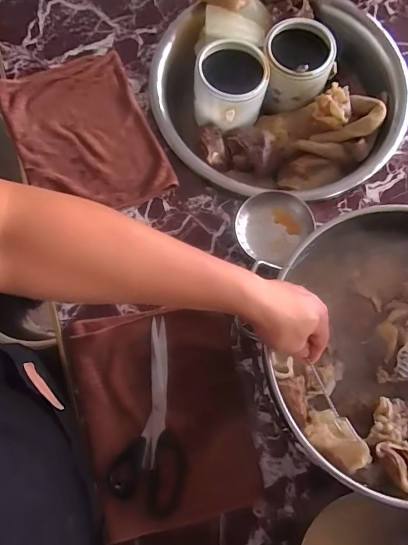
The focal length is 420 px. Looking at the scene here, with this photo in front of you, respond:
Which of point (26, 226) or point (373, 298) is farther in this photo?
point (373, 298)

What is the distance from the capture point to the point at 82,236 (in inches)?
12.93

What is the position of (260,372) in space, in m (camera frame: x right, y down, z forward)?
(0.082, 0.144, 0.597)

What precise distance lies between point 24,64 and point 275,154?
47.0cm

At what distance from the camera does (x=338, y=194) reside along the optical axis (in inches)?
26.08

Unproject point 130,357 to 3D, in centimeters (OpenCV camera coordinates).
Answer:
(-10.2, 11.9, 59.4)

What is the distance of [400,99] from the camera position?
2.388ft

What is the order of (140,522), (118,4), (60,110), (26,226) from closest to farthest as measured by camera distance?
(26,226)
(140,522)
(60,110)
(118,4)

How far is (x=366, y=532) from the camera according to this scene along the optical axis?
54.9cm

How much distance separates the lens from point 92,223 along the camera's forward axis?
13.08 inches

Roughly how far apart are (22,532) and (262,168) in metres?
0.639

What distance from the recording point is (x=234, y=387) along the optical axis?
56.9cm

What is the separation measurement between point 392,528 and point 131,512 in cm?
34.2

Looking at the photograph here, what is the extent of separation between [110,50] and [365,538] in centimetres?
85.6

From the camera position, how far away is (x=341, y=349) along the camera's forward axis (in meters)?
0.573

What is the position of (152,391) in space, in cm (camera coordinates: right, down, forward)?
(-7.0, 16.4, 58.1)

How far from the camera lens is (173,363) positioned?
1.934 feet

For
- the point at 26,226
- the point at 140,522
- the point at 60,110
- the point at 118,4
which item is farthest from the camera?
the point at 118,4

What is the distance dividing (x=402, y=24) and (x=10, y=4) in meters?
0.729

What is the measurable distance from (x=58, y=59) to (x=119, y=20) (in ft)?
0.454

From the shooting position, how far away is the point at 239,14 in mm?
737

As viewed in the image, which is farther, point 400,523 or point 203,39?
point 203,39

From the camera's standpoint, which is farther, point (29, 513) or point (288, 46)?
point (288, 46)
